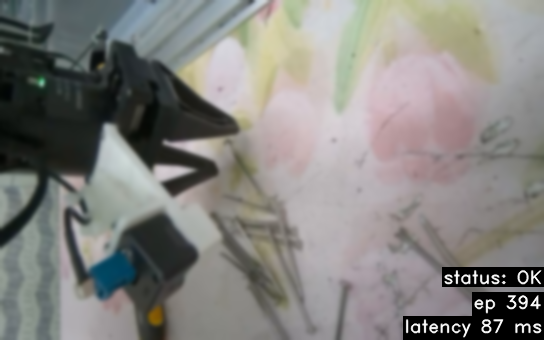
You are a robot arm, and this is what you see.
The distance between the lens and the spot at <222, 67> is 11.4in.
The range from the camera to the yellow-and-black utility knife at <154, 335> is 12.8in.
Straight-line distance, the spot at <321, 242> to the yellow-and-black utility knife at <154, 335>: 8.8in.
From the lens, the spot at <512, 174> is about 6.1in away.
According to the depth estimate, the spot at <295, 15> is 9.4in from the camera.
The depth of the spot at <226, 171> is 11.2in.
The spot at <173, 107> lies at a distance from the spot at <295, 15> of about 4.8in.
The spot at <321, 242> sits 8.7in from the camera.
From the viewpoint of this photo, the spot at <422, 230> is 7.1in away.
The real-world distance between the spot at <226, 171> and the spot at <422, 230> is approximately 6.6in.
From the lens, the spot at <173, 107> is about 7.4in away.
